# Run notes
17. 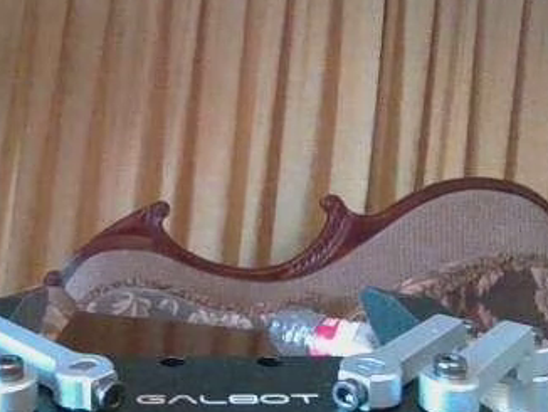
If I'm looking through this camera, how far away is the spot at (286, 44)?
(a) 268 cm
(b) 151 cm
a

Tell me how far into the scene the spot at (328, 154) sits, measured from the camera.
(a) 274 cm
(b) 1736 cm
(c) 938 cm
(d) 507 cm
a

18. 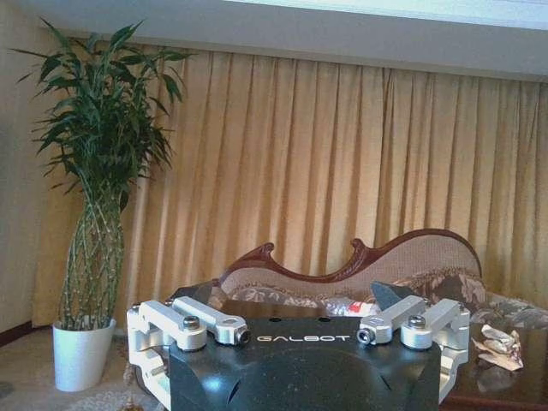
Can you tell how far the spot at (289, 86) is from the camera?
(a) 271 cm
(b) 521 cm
a

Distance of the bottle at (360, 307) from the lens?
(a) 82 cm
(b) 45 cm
a

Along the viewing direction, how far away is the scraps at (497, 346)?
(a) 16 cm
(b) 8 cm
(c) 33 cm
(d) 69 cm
d

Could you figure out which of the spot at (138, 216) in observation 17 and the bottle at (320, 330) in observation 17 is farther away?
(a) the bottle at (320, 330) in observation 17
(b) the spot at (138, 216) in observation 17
b

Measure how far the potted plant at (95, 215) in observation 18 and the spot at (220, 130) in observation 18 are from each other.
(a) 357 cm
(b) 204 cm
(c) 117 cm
c

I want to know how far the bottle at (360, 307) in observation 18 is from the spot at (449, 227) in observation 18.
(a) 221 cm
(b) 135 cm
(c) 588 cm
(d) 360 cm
a

